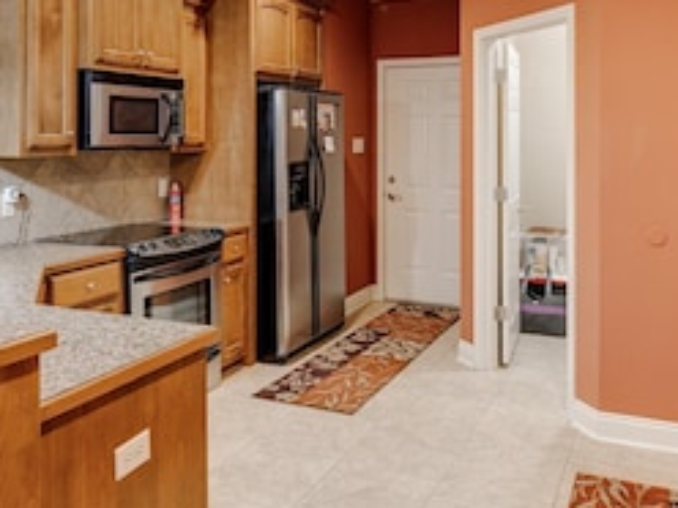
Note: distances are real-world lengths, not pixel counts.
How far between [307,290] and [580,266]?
6.26 feet

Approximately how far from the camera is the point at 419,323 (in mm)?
5391

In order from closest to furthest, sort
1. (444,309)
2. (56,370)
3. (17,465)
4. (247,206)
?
(17,465), (56,370), (247,206), (444,309)

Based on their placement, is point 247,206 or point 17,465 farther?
point 247,206

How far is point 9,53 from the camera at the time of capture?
3.11 m

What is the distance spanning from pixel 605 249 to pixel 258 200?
7.09 ft

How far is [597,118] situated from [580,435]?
151cm

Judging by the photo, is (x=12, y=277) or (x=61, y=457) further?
(x=12, y=277)

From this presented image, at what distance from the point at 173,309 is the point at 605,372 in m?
2.14

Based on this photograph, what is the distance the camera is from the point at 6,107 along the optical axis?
317 centimetres

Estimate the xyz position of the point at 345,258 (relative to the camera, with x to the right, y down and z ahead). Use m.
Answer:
(0.06, 0.00, 5.55)

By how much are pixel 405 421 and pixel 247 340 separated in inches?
50.5

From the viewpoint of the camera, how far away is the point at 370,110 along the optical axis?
227 inches

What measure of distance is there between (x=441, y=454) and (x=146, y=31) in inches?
103

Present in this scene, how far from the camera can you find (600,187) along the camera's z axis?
3237 mm

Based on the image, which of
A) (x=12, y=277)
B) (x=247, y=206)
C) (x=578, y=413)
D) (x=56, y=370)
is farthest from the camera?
(x=247, y=206)

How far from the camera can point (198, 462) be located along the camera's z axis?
1.90 m

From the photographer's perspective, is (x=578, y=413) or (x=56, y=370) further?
(x=578, y=413)

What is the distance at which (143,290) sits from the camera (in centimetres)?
346

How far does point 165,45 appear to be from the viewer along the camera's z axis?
12.6 feet

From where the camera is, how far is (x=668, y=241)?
10.3 feet

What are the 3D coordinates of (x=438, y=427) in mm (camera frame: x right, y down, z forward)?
(489, 815, 3578)

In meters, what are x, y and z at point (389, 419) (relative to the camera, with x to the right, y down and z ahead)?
(0.26, 0.80, 3.68)
